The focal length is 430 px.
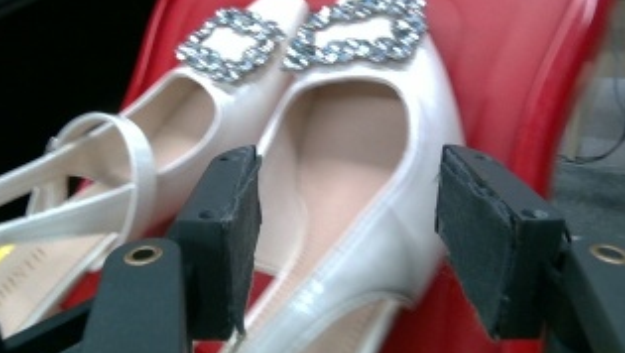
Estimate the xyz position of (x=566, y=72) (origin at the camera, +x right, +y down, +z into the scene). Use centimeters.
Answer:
(9.4, -3.8, 15.6)

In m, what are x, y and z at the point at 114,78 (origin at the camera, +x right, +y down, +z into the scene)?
(-0.547, -0.271, 1.174)

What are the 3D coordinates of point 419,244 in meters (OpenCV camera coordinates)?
(0.035, 0.022, 0.141)

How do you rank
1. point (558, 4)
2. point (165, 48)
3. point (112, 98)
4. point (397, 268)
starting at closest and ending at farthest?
point (397, 268)
point (558, 4)
point (165, 48)
point (112, 98)

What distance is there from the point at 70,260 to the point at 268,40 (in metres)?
0.135

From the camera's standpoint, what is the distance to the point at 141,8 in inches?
46.78

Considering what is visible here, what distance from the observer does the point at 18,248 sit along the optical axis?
20.2 cm

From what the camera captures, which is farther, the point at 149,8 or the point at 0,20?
the point at 149,8

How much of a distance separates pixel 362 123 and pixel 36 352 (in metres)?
0.140

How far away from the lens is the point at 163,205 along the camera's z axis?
190 mm

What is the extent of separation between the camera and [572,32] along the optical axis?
157mm

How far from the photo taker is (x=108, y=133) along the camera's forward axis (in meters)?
0.202

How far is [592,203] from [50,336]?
1.559 metres

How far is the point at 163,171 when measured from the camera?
0.185 metres

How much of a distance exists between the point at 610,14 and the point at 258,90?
0.480ft

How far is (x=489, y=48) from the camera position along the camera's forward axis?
0.593 ft

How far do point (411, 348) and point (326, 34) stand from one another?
134 mm

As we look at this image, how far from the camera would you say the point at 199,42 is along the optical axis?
0.218 meters

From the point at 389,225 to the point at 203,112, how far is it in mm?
138

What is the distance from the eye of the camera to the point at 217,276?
76 mm

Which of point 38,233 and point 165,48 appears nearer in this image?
point 38,233

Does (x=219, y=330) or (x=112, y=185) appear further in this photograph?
(x=112, y=185)

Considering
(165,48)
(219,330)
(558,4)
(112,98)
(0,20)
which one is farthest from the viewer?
(112,98)
